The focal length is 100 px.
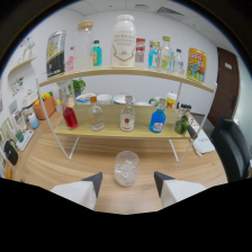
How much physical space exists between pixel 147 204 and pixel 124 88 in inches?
79.09

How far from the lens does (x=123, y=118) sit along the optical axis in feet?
0.831

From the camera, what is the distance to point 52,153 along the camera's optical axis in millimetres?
366

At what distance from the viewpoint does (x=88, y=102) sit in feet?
1.965

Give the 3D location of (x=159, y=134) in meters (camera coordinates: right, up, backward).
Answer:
(0.096, -0.023, -0.275)

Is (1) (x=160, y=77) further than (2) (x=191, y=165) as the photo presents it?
No

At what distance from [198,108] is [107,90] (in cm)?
246.8

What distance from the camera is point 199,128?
244 millimetres

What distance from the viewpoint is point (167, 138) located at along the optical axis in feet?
0.889

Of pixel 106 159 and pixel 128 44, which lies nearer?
pixel 128 44

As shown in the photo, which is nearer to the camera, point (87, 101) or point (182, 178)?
point (182, 178)

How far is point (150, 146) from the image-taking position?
17.47 inches

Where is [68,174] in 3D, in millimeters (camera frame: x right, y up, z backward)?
(-227, -189, -301)

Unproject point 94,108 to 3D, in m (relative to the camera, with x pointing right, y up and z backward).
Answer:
(-0.080, 0.047, -0.241)

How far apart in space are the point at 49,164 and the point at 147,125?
1.469 ft

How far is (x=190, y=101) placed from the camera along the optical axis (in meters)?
2.087

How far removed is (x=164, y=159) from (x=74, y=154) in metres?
0.396

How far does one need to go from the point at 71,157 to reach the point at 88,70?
35.9 centimetres

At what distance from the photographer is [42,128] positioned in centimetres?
50.2

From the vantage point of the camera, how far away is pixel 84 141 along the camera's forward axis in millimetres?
453

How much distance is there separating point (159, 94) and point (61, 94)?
1941 mm

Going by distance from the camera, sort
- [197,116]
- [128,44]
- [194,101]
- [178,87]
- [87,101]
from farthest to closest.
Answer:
1. [197,116]
2. [194,101]
3. [178,87]
4. [87,101]
5. [128,44]

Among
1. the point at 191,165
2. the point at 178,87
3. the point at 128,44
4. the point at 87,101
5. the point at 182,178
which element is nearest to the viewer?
the point at 128,44
